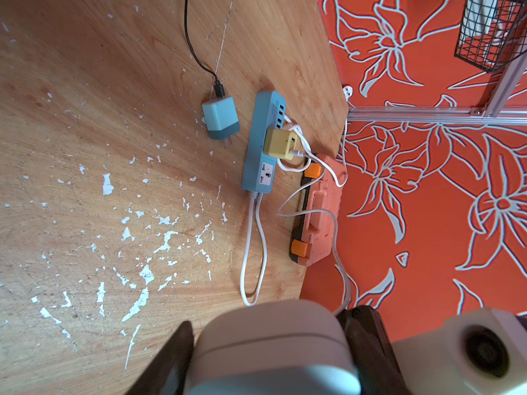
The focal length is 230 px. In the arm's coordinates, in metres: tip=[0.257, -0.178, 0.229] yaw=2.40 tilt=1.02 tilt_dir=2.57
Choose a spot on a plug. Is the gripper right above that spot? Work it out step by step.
Plug: pixel (281, 140)
Spot straight below the gripper: (61, 220)
Error right in the image ≈ 0.264 m
Error up in the image ≈ 0.046 m
Image right, in the arm's axes = (cos(yaw), sin(yaw)) = (cos(2.40), sin(2.40)) = (-0.737, 0.675)
Image up, in the arm's axes = (-sin(yaw), cos(yaw)) = (-0.675, -0.737)
Move = error right × image right + error up × image up = 0.264 × (-0.737, 0.675) + 0.046 × (-0.675, -0.737) = (-0.226, 0.144) m
Goal = tip + move = (0.257, -0.178) + (-0.226, 0.144) = (0.031, -0.034) m
Distance to move = √((-0.226)² + 0.144²) = 0.268 m
Lined up (within 0.02 m)? 0.268 ≥ 0.02, so no
